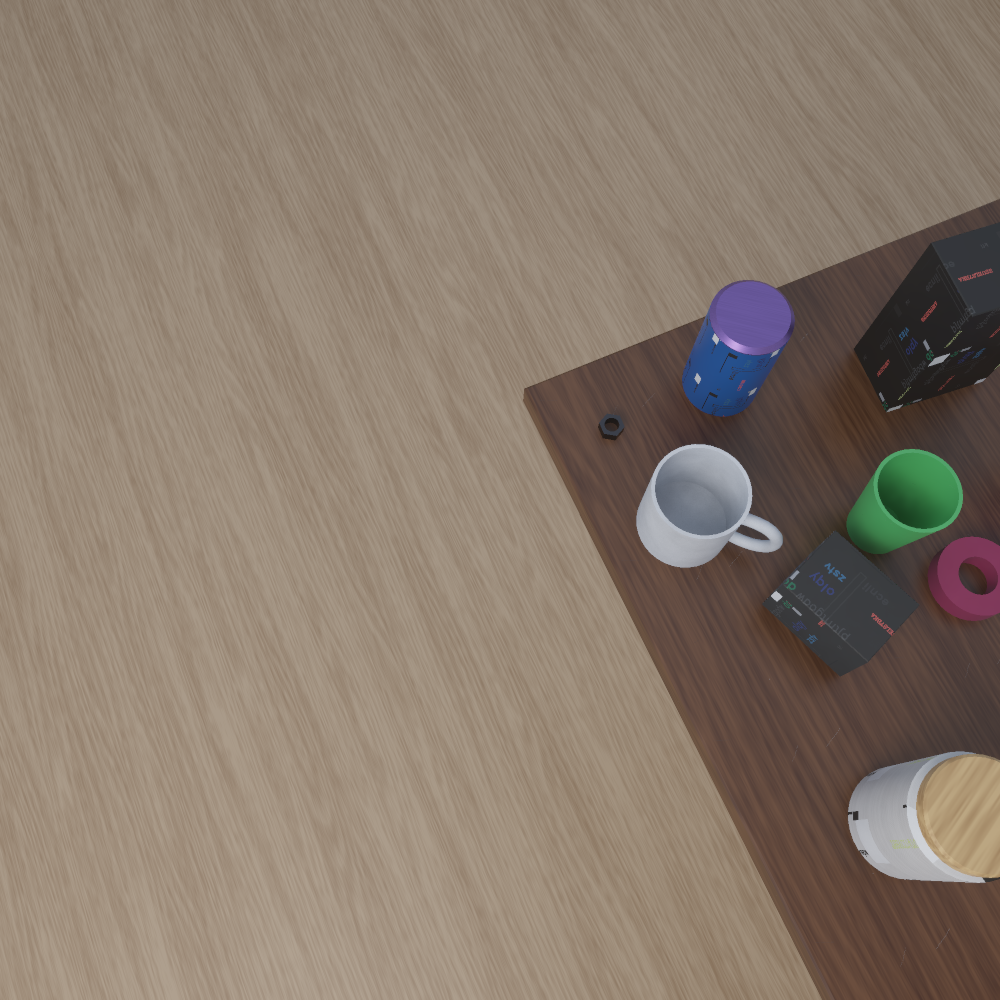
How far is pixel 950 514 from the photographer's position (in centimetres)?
76.6

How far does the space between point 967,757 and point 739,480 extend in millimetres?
256

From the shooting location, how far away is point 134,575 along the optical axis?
1747mm

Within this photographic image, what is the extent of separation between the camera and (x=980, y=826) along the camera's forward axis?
639 mm

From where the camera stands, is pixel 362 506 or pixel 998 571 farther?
pixel 362 506

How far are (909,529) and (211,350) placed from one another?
1452 mm

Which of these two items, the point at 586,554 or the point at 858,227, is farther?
the point at 858,227

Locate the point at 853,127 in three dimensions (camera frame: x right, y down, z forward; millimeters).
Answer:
(732, -772, 2095)

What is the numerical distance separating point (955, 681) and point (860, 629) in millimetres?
118

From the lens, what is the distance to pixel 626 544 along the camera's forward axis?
2.763ft

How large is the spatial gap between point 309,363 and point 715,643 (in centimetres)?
125.4

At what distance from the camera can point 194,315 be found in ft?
6.298

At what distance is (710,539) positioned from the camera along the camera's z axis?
30.09 inches

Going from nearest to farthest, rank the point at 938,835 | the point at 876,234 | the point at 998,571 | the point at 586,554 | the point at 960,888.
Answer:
the point at 938,835
the point at 960,888
the point at 998,571
the point at 586,554
the point at 876,234

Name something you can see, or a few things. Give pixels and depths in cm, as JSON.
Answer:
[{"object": "mug", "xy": [699, 507], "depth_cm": 85.0}]

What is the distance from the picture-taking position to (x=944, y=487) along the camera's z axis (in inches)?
30.85

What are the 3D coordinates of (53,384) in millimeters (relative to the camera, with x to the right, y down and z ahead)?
(-824, -213, 1866)

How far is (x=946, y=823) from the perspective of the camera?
639 millimetres
